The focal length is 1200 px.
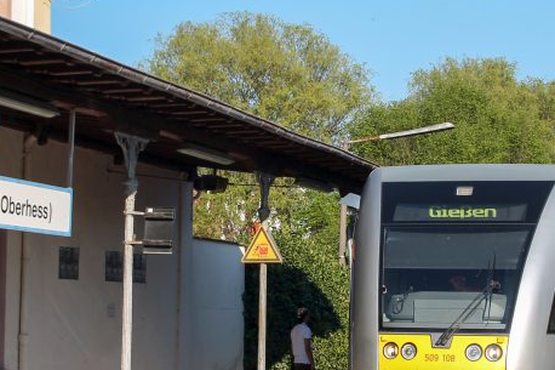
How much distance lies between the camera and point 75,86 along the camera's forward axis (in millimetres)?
10942

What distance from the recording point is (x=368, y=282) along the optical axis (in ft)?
36.3

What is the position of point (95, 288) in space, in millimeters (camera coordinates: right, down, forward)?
(-2385, 1351, 15793)

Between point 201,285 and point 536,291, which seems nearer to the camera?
point 536,291

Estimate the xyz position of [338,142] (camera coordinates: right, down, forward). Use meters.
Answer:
(2.35, -1.63, 46.01)

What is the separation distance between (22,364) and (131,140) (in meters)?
3.69

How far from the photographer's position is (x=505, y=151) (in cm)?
4436

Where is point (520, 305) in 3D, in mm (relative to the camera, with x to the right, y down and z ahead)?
(2144, 1059, 10498)

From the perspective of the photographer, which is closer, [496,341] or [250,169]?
[496,341]

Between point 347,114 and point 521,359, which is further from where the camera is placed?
point 347,114

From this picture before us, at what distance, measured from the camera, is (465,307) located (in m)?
10.7

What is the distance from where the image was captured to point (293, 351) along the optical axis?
53.0 feet

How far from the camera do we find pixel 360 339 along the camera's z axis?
1094 cm

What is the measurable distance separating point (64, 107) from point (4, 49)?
1692 mm

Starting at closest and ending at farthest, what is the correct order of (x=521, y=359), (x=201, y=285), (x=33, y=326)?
(x=521, y=359) < (x=33, y=326) < (x=201, y=285)

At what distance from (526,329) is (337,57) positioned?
36.8 meters

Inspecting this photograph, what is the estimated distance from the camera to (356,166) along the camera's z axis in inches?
649

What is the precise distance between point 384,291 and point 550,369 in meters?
1.64

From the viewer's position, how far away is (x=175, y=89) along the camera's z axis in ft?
36.0

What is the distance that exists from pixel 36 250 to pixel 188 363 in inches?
175

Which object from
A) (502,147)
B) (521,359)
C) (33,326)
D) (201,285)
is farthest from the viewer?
(502,147)

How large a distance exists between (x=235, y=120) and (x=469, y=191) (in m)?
2.68

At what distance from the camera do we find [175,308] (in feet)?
58.6
